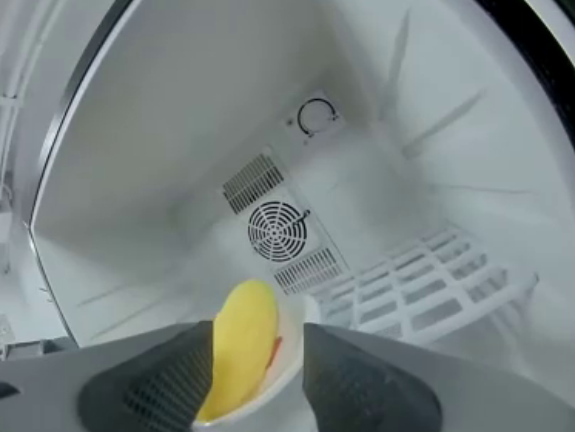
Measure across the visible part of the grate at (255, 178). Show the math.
Actual size ≈ 8.6 cm
Opposite edges: (227, 200), (275, 164)
Size in the image = √((275 - 227)² + (200 - 164)²) = 60 px
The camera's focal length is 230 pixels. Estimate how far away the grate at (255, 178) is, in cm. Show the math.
Depth = focal length × actual size / size in the image = 230 × 8.6 / 60 = 33.0 cm
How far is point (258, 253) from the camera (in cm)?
32.0
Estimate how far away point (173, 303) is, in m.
0.320
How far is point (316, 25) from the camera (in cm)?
16.3
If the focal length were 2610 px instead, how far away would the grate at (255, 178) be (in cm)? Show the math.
Depth = focal length × actual size / size in the image = 2610 × 8.6 / 60 = 374.1 cm
